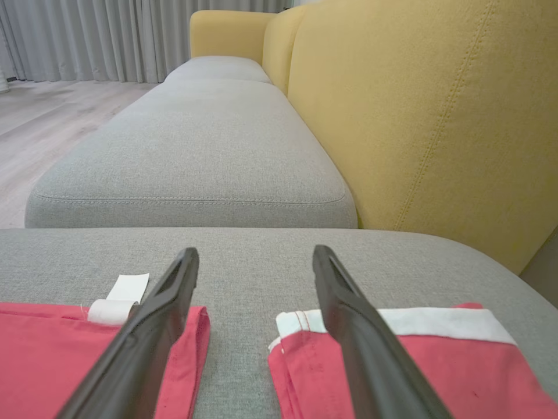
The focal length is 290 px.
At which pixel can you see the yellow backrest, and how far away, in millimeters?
(461, 116), 380 millimeters

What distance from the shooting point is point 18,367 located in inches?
5.33

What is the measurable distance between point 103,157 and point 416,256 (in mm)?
492

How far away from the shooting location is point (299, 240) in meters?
0.316

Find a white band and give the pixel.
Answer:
(445,323)

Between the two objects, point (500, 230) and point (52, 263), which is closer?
point (52, 263)

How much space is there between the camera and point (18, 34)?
8.938 feet

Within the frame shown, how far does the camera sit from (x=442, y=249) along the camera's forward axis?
13.52 inches

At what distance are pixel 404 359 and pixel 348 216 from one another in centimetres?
43.6

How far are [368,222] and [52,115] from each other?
90.30 inches

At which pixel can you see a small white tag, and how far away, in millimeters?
(120, 297), 199 millimeters

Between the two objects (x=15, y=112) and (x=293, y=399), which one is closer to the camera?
(x=293, y=399)

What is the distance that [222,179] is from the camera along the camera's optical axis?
1.502 feet

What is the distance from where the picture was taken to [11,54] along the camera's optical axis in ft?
9.135

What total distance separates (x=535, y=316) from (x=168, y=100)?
88.4cm

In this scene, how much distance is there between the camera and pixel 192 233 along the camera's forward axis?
30.8cm

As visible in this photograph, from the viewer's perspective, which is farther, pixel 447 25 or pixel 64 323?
pixel 447 25

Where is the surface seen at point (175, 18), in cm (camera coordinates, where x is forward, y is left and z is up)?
(294.2, 105.5, 194.5)

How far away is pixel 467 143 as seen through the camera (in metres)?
0.391

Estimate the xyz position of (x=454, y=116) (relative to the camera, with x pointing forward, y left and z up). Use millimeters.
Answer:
(383, -218, 115)
